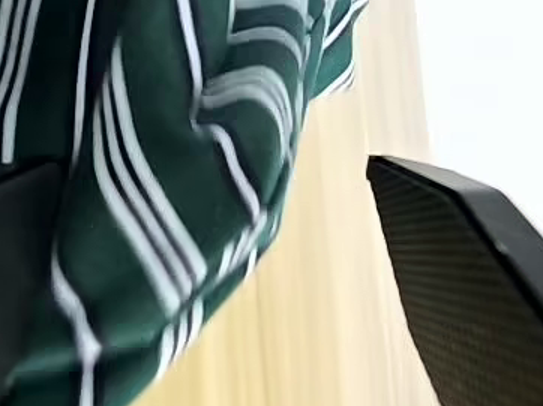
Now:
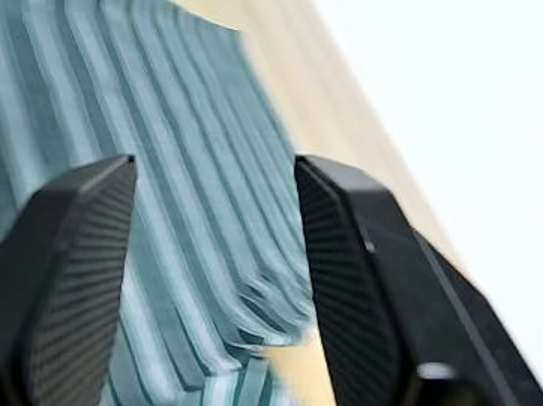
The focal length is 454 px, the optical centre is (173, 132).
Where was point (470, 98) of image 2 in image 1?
[524, 80]
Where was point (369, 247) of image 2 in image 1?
on the gripper
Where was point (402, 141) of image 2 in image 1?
[431, 101]
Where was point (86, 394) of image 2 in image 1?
on the gripper
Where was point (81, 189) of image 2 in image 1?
on the gripper
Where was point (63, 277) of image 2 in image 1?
on the gripper
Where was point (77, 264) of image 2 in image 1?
on the gripper
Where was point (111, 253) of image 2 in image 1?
on the gripper
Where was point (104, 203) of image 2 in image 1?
on the gripper
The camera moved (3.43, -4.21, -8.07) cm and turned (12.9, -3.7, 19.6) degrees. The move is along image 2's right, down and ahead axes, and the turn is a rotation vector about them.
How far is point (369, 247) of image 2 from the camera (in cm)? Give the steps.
Match in image 1: it moves with the camera, so can't triangulate
Depth ≈ 6.4 cm
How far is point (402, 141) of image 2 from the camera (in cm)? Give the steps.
Match in image 1: (431, 101)
Lens distortion: small
With the camera's turn undone = (431, 101) rotated by (-12.9, 3.7, -19.6) degrees = (458, 110)
Shift in x = 458 - 402 = 56 px
Pixels from centre = 458 - 173 = 285 px
Depth = (focal length * move right - pixels from centre * move ahead) / shift = (454 * 3.43 - 285 * (-8.07)) / 56 = (1557.22 - (-2299.95)) / 56 = 3857.17 / 56 = 68.9 cm
